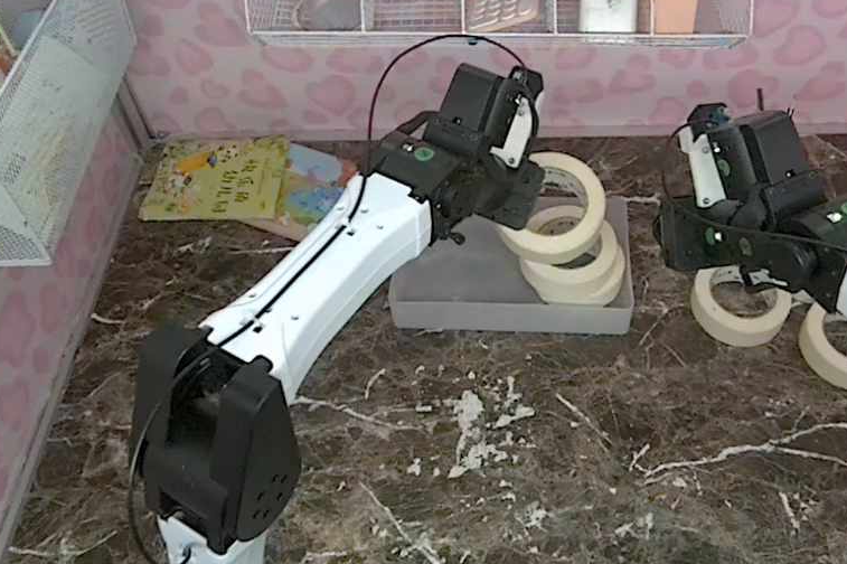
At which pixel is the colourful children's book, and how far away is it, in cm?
(282, 185), 116.2 cm
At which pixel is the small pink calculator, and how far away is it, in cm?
(498, 0), 96.3 cm
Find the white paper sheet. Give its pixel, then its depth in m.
(45, 91), 0.878 m
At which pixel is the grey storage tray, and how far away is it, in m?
(470, 280), 1.065 m
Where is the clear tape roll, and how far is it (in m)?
(330, 0), 0.951 m
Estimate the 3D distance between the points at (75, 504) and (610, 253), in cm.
65.2
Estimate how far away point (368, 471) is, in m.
0.914
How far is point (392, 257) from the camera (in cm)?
60.1
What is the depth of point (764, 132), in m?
0.629
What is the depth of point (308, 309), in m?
0.536
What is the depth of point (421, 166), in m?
0.635
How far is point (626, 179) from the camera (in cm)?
118.5
